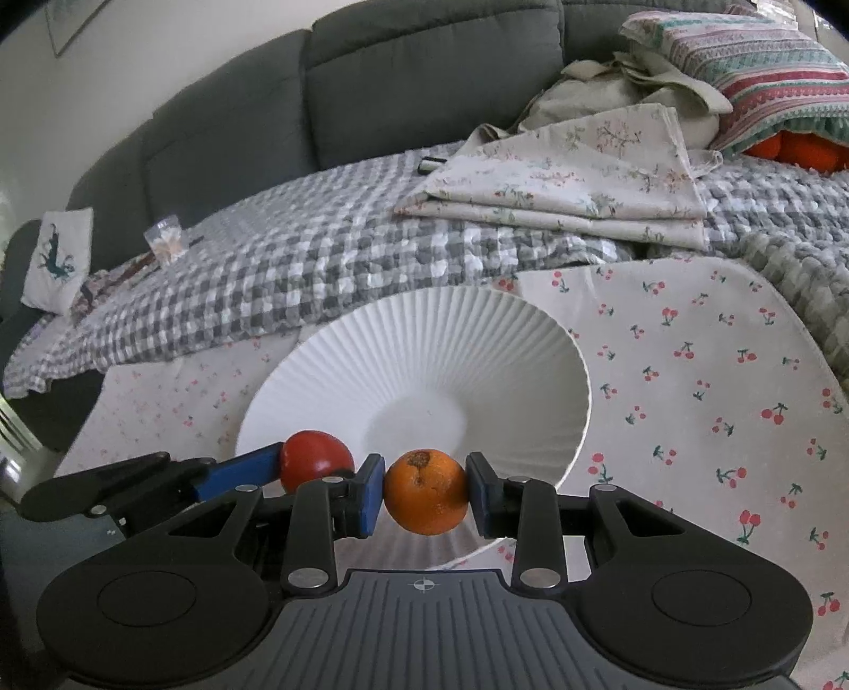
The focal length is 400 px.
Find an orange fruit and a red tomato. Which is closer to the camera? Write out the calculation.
Orange fruit: pixel (425, 490), depth ≈ 12.2 cm
Red tomato: pixel (311, 454), depth ≈ 18.2 cm
Depths: 12.2 < 18.2
Closer: orange fruit
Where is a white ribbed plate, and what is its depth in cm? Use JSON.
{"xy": [458, 372], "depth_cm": 26.5}
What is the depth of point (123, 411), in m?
0.395
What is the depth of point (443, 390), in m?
0.266
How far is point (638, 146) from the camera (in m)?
0.347
